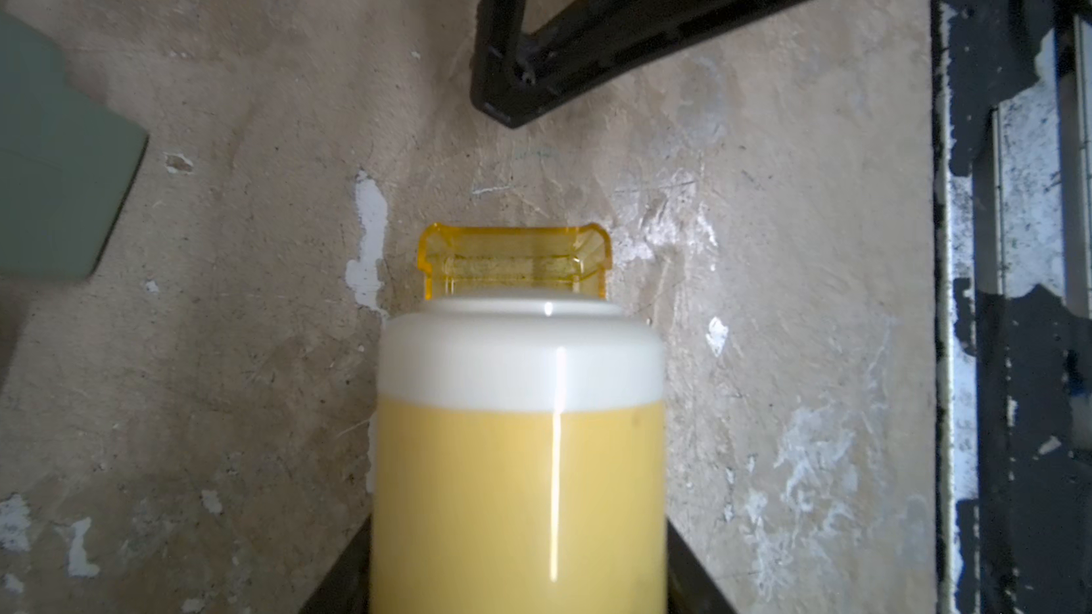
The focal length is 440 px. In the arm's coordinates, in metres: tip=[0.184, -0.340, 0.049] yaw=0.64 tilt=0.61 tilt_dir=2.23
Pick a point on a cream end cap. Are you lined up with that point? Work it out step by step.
Cream end cap: at (520, 498)
Going straight down, the gripper lands at: (523, 465)
Offset right in the picture ≈ 0.001 m
Offset up in the picture ≈ 0.016 m, ignoring height (the point only appears below the landing spot because of the viewpoint)
Picture right, in the arm's axes = (cos(yaw), sin(yaw)) = (cos(0.64), sin(0.64)) = (0.802, 0.597)
Picture up, in the arm's axes = (-sin(yaw), cos(yaw)) = (-0.597, 0.802)
Move = offset right × picture right + offset up × picture up = 0.001 × (0.802, 0.597) + 0.016 × (-0.597, 0.802) = (-0.009, 0.013) m
Target = tip + move = (0.184, -0.340) + (-0.009, 0.013) = (0.175, -0.327) m
Length of the move = √((-0.009)² + 0.013²) = 0.016 m
Lined up (within 0.02 m)? 0.016 < 0.02, so yes
